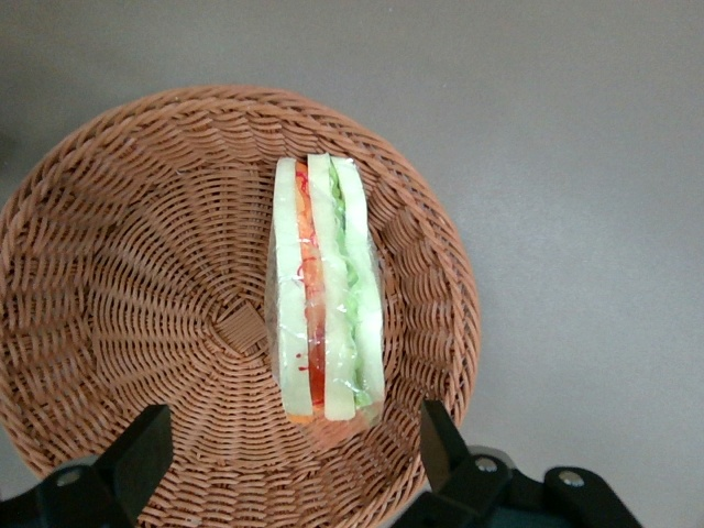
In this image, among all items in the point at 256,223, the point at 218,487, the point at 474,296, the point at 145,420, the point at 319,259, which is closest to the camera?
the point at 145,420

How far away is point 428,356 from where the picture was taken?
27.4 centimetres

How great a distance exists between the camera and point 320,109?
232 mm

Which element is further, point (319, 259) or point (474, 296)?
point (474, 296)

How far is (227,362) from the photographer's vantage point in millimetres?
288

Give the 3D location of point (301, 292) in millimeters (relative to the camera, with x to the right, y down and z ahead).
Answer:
(-24, 10, 191)

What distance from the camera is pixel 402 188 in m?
0.24

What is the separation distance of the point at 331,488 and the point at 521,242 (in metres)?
0.21

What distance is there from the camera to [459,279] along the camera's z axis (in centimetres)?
24.6

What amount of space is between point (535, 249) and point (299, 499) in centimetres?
23.8

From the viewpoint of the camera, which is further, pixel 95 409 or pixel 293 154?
pixel 95 409

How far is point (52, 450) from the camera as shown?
26.4 cm

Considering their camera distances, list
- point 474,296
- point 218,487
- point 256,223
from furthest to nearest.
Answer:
point 218,487, point 256,223, point 474,296

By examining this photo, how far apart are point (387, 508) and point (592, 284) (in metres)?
0.21

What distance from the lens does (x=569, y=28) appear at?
0.28 m

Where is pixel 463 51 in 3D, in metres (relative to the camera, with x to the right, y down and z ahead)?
(0.072, -0.146, 0.283)

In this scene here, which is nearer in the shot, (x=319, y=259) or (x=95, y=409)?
(x=319, y=259)

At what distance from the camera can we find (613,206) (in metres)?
0.30

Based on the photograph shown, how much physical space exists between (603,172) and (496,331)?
13.4cm

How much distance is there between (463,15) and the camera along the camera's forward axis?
280 mm

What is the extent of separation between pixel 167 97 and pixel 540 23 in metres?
0.24

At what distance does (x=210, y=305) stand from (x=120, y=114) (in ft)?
0.41

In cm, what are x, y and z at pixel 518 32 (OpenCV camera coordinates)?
(10.9, -15.8, 28.2)
